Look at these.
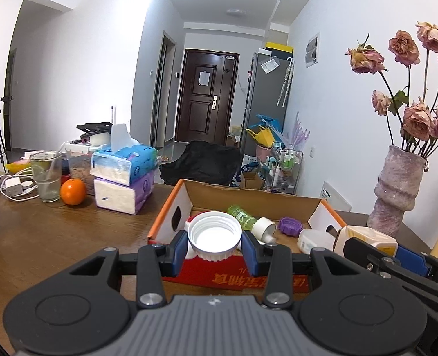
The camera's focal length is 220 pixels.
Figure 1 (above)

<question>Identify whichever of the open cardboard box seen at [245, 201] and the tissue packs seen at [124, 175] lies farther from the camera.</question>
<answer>The open cardboard box</answer>
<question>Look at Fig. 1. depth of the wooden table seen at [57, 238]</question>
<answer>0.30 m</answer>
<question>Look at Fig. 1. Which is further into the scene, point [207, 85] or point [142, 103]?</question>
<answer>Point [207, 85]</answer>
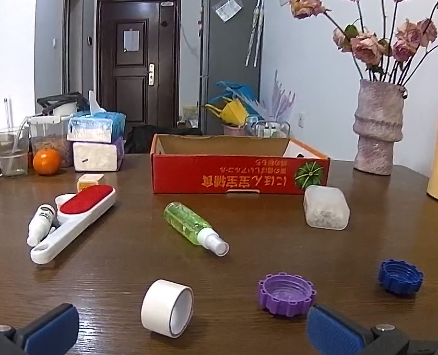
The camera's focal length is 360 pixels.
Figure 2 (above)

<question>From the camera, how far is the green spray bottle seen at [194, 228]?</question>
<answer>0.44 m</answer>
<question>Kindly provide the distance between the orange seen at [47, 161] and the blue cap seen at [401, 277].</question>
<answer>0.69 m</answer>
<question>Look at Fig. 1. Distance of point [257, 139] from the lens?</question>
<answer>2.66 m</answer>
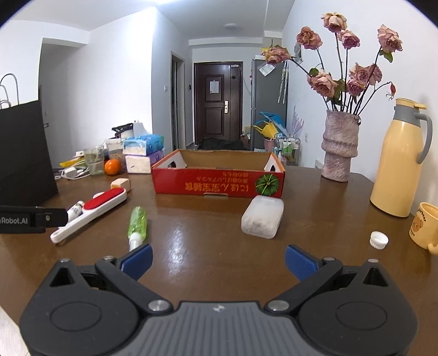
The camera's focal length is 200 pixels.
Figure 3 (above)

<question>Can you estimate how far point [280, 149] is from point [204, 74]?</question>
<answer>3.44 m</answer>
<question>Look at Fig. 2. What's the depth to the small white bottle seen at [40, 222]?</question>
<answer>0.42 m</answer>
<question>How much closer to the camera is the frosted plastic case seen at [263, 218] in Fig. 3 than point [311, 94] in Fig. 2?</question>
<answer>1.74 m</answer>
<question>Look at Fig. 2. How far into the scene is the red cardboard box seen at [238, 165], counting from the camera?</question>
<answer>0.63 m</answer>
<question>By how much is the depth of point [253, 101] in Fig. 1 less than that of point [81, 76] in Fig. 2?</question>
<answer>1.31 m</answer>
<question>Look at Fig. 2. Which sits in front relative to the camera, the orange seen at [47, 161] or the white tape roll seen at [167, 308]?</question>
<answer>The white tape roll</answer>
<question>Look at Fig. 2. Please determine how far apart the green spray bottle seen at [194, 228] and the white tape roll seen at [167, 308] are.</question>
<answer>0.18 m</answer>
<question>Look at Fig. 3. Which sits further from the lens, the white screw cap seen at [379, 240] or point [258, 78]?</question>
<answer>Point [258, 78]</answer>
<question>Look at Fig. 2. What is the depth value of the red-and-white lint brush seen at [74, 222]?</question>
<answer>0.44 m</answer>
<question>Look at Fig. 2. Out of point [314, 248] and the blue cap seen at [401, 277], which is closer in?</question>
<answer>The blue cap seen at [401, 277]</answer>
